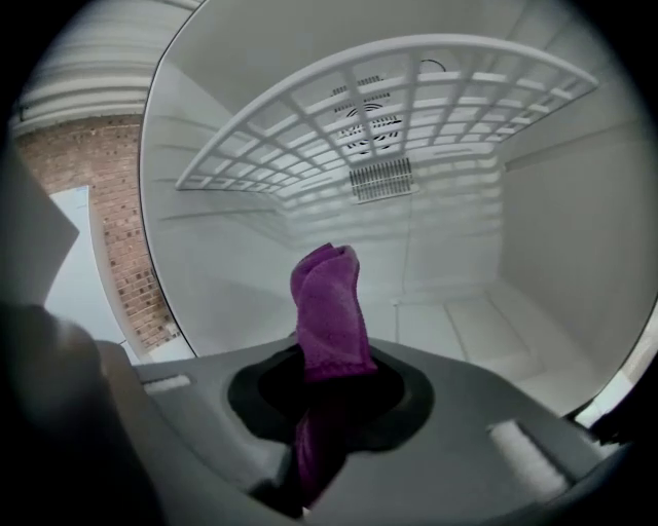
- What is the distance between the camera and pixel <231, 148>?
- 15.5cm.
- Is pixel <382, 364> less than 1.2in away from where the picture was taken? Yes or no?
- No.
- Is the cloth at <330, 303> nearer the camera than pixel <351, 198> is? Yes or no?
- Yes.
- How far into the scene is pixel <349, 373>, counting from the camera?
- 7.1cm.
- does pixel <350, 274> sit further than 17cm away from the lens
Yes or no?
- No.
